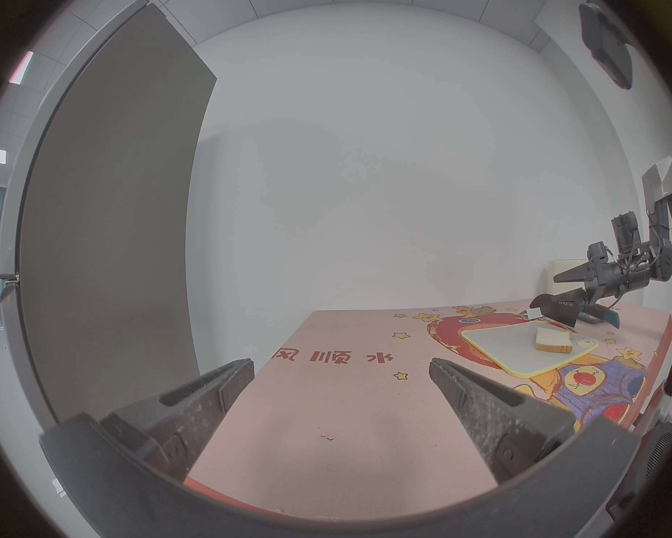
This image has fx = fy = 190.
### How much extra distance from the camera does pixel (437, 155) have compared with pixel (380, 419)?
42.1 cm

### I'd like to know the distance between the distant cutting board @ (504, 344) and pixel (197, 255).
93.1 cm

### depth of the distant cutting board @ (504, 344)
26.7 cm

